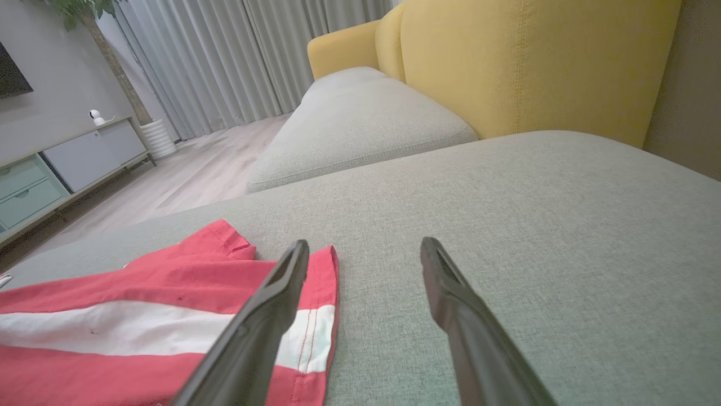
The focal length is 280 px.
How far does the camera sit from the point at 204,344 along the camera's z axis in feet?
0.564

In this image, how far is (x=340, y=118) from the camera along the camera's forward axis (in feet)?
2.603

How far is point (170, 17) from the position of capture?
2936mm

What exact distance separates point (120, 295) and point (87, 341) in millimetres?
41

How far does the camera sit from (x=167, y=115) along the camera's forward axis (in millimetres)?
3436

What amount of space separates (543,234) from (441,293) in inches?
7.36

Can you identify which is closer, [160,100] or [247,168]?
[247,168]

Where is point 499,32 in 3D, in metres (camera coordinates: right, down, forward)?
(0.249, -0.346, 0.485)

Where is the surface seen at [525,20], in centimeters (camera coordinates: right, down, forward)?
(27.0, -33.7, 44.0)

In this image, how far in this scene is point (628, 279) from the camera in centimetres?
17.5

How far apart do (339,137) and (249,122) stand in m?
3.464

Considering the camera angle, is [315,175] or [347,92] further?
[347,92]

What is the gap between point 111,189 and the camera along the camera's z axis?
2.360m

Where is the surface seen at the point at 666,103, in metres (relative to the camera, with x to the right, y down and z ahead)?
(0.586, -0.234, 0.497)

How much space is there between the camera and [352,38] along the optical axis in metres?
2.443

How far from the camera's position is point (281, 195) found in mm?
398

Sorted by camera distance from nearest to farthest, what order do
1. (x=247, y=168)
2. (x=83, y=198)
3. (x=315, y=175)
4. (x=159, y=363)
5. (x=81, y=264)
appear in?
(x=159, y=363), (x=81, y=264), (x=315, y=175), (x=247, y=168), (x=83, y=198)

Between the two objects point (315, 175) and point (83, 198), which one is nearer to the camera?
point (315, 175)

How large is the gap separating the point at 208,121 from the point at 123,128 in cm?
127.1

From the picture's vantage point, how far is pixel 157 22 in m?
2.943

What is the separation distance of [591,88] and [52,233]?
2830mm

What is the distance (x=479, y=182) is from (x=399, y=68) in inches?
58.29

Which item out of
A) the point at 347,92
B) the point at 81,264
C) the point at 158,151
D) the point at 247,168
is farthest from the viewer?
the point at 158,151
